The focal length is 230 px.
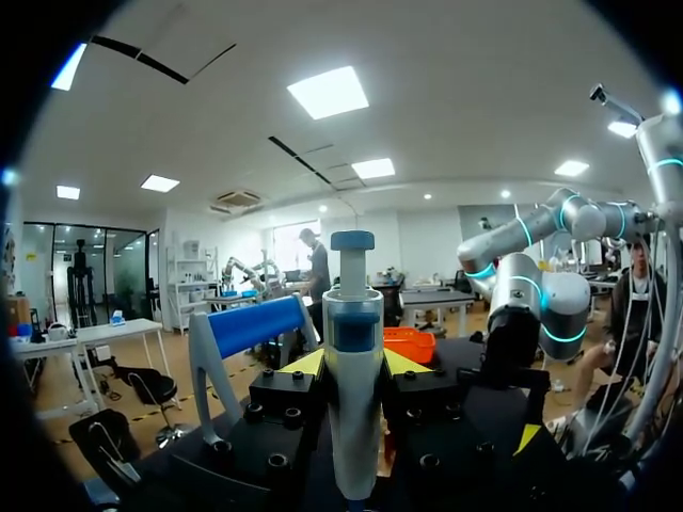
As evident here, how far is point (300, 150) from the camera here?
2.612 m

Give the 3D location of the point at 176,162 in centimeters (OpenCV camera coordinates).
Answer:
(-236.4, -140.7, 211.6)

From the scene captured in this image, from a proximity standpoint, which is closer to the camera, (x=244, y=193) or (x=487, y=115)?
(x=487, y=115)

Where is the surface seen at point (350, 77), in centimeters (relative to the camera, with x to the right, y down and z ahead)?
(-1.4, -151.7, 133.7)

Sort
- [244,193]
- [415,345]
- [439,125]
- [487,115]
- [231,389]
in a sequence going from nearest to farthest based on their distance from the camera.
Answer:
[231,389]
[415,345]
[487,115]
[439,125]
[244,193]

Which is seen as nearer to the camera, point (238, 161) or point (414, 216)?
point (238, 161)

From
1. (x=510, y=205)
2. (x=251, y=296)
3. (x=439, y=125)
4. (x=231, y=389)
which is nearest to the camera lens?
(x=231, y=389)

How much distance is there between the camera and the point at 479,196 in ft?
14.289

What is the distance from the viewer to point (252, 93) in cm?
140.1

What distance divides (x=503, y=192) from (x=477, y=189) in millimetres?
762

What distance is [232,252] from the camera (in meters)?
5.194

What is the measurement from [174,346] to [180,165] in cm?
272.9

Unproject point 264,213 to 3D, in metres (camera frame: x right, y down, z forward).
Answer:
(-2.047, -1.236, 4.886)

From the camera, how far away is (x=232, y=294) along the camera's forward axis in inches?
131.36

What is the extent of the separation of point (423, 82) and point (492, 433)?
2279 mm

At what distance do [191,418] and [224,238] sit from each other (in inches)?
187.12

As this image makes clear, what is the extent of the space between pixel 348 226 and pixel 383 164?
2679 millimetres

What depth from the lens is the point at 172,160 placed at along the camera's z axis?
2.028 m

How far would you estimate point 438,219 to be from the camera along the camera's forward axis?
520.5cm

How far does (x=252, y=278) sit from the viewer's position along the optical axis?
9.381 ft

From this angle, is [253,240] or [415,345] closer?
[415,345]

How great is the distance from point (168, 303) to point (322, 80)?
15.355ft

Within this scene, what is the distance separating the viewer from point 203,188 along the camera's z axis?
3.120m
